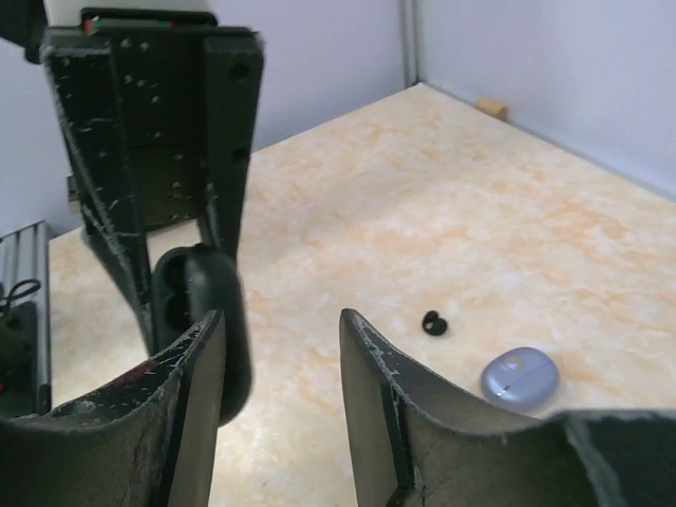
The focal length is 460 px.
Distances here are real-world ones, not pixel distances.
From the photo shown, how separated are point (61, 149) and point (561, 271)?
715 mm

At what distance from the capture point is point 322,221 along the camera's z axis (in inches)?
24.02

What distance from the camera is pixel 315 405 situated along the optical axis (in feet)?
1.371

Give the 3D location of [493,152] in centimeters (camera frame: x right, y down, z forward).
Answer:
(21.8, -14.2, 66.5)

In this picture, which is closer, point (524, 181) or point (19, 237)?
point (524, 181)

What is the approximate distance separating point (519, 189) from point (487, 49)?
0.892 ft

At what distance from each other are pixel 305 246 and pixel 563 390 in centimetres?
31.8

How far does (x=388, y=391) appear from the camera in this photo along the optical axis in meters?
0.084

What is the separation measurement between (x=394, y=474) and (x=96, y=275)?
2.058 feet

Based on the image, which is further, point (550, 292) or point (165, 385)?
point (550, 292)

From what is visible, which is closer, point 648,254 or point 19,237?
point 648,254

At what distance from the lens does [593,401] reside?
388 mm

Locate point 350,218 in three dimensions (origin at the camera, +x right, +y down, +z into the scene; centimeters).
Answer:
(1.5, -4.6, 60.6)

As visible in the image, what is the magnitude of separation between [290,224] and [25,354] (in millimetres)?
357

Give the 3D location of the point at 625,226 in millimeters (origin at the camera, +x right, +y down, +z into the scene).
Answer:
(312, -29, 525)

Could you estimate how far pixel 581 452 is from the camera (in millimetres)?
35

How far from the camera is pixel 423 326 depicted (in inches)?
18.10

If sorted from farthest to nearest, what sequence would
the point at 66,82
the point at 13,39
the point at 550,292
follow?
the point at 550,292
the point at 13,39
the point at 66,82

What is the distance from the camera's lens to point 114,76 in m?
0.149

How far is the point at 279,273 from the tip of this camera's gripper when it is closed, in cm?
40.6

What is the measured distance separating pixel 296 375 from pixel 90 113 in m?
0.340

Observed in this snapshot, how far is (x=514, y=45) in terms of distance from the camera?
68.4cm

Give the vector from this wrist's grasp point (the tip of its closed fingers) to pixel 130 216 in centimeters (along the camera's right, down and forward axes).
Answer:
(-6.0, -3.6, 1.7)

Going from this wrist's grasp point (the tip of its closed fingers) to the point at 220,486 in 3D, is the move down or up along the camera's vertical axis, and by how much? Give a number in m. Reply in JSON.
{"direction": "down", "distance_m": 0.175}

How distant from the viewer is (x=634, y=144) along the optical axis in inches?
23.28

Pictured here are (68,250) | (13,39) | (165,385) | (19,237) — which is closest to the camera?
(165,385)

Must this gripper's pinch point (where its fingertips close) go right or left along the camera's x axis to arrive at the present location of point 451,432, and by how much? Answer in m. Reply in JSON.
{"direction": "right", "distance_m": 0.030}
